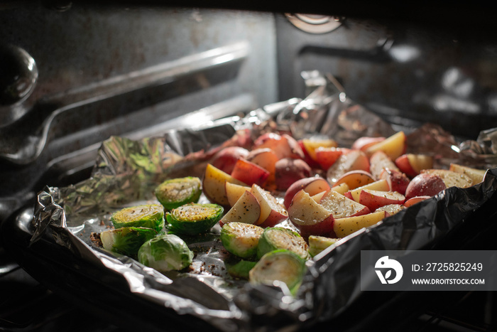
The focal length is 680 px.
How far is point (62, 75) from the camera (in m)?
0.534
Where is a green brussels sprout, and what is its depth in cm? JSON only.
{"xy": [279, 269], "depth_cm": 42.2}
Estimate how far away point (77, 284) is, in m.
0.447
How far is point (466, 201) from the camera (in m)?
0.469
